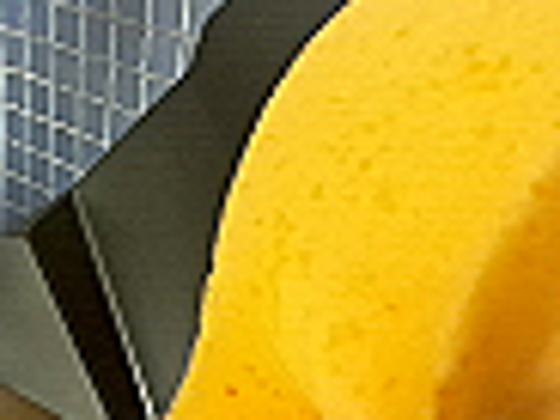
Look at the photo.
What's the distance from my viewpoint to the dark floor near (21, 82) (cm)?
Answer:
Approximately 76.7 centimeters.
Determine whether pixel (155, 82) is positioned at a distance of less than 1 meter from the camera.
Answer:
Yes
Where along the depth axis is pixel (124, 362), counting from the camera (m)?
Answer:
I'd say 0.380 meters.
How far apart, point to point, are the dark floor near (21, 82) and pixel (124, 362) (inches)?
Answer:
Estimated: 21.5 inches.
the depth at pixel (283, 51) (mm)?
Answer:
The camera is 247 millimeters from pixel (283, 51).
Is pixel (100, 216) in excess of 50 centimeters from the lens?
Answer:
No
